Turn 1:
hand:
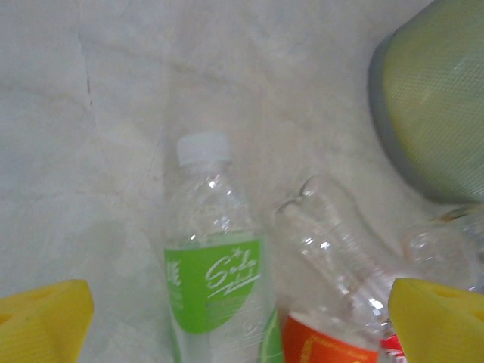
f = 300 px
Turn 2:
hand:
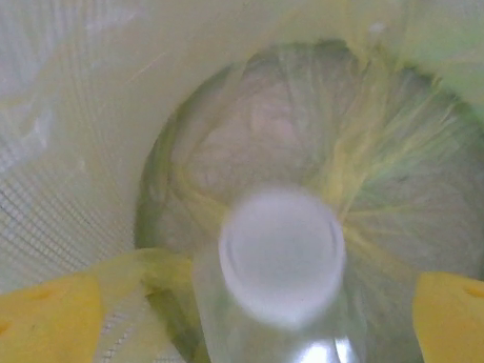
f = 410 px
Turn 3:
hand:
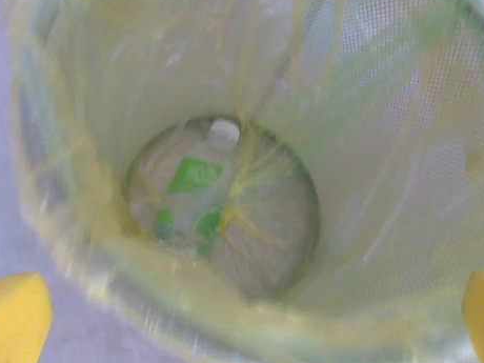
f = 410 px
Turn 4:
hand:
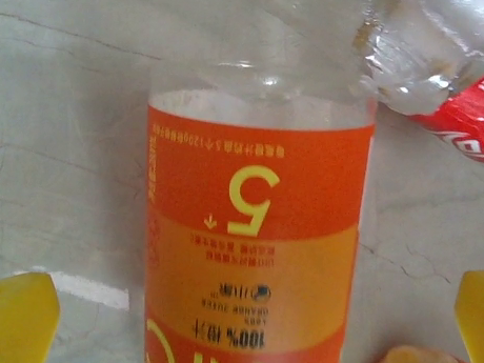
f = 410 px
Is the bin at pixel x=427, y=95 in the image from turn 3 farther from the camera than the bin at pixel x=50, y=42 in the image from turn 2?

Yes

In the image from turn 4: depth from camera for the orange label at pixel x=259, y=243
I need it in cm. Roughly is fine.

9 cm

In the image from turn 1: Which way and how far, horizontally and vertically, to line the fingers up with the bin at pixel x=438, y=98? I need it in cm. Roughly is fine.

15 cm right; 3 cm up

